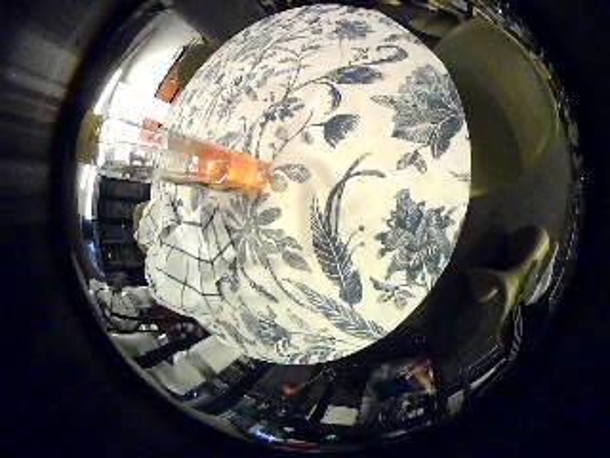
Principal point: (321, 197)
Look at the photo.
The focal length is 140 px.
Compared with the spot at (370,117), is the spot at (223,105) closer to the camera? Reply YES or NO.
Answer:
NO
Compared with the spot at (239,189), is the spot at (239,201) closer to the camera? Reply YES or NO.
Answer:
NO
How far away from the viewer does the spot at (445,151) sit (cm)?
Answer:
about 10.3 centimeters
